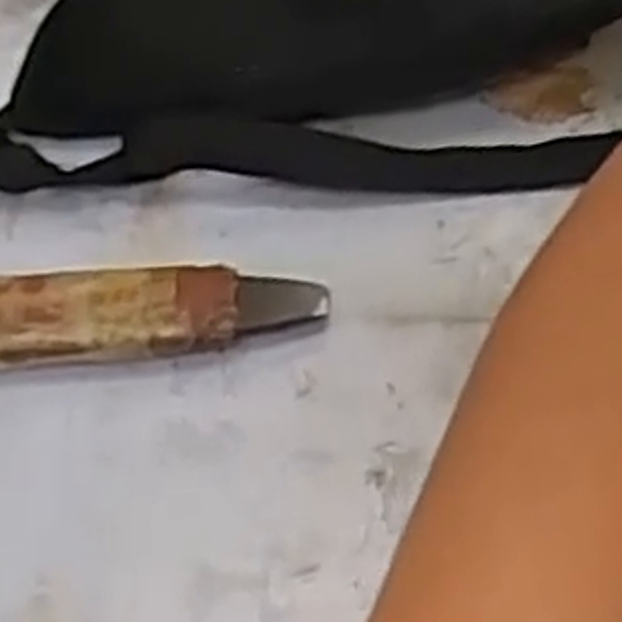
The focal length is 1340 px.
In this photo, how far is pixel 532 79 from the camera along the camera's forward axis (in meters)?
0.541

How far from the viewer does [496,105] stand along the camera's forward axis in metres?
0.537

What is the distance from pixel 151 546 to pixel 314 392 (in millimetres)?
75

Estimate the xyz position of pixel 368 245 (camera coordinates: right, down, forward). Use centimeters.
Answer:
(2.1, -2.4, 49.7)

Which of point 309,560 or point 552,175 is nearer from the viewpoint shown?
point 309,560

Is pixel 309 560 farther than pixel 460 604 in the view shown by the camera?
Yes

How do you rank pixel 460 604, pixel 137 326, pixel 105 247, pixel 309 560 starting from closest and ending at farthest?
pixel 460 604
pixel 309 560
pixel 137 326
pixel 105 247

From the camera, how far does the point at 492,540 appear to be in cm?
29.7

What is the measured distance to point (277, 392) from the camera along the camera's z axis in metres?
0.460

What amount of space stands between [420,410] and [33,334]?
136mm

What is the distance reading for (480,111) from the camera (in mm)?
534

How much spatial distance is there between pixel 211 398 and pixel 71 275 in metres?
0.070

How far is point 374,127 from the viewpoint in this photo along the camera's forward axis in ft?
1.729

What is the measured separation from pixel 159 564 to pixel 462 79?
229 mm

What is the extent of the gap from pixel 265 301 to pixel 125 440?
0.225ft

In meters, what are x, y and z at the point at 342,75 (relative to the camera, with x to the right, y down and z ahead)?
(0.012, -0.093, 0.525)

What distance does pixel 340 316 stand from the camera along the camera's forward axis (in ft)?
1.560

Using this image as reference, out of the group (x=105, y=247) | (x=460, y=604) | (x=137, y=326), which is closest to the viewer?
(x=460, y=604)

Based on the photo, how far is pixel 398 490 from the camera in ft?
1.422

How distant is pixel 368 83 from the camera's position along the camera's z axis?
0.529m

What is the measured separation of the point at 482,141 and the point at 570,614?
0.901 ft

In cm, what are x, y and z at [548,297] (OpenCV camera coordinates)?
(5.9, -0.3, 33.0)
